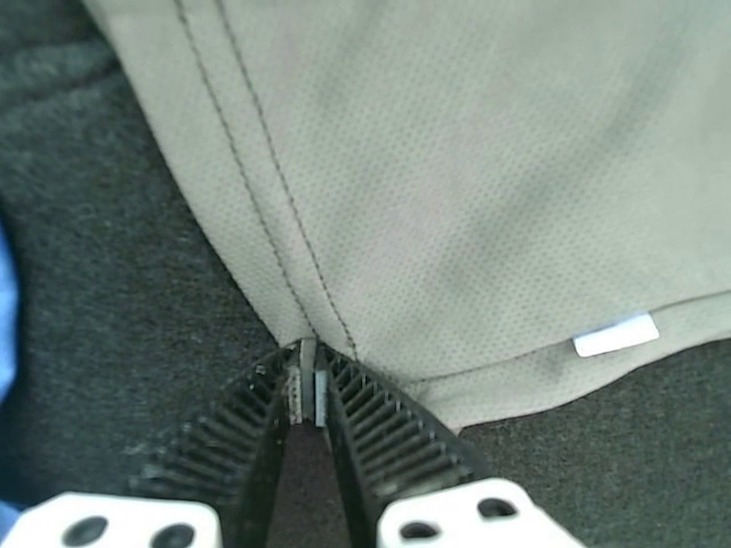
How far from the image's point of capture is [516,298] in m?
0.16

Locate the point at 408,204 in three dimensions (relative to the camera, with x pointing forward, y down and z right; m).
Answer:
(0.153, -0.018, 0.016)

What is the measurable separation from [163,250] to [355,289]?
56mm

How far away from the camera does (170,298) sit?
0.478ft

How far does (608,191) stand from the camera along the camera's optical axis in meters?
0.15

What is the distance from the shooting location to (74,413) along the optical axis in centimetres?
15.5

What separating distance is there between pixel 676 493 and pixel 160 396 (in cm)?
17.3

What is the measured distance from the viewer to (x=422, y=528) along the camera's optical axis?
0.08 metres

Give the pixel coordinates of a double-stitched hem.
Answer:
(257,182)

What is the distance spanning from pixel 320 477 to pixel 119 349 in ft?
0.23

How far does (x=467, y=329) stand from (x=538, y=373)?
2.8 centimetres

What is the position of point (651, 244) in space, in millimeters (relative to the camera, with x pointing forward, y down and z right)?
(157, -7, 90)

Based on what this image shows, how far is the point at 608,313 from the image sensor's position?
0.16 m

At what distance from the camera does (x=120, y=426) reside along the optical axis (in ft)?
0.51

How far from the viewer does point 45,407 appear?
154mm
